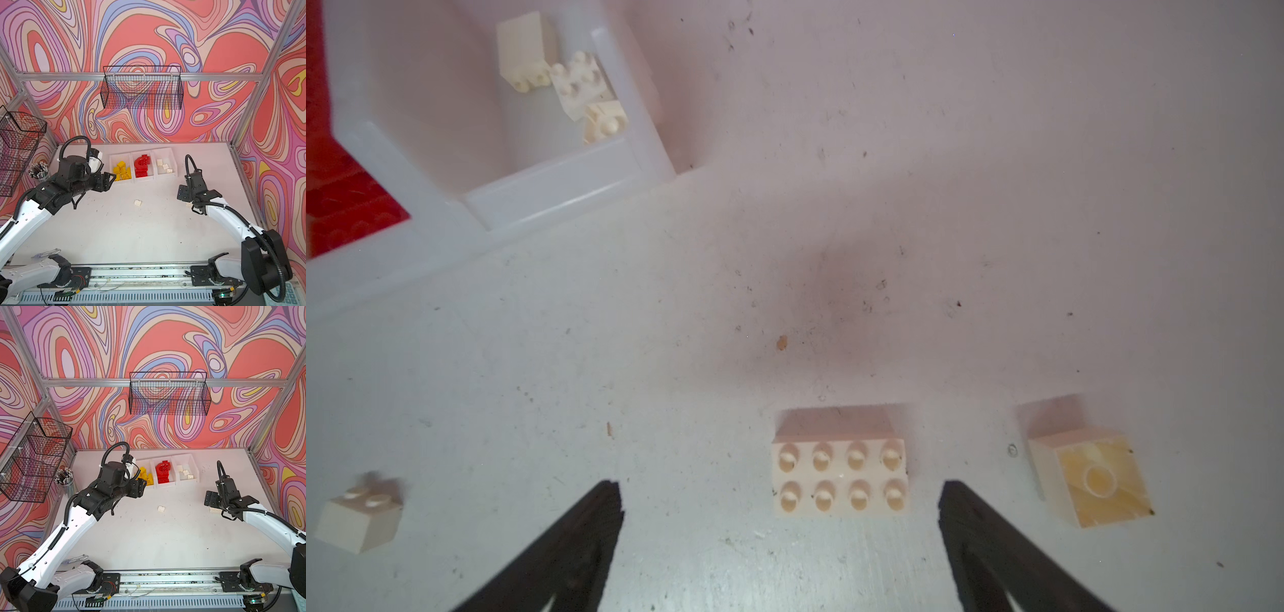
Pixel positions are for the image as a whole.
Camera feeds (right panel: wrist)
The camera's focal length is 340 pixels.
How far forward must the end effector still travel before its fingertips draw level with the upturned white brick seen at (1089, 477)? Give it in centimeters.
3.7 cm
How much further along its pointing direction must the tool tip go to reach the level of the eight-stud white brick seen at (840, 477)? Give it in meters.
0.048 m
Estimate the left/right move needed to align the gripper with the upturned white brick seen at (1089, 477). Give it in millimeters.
136 mm to the right
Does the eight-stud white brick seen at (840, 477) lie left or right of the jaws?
right
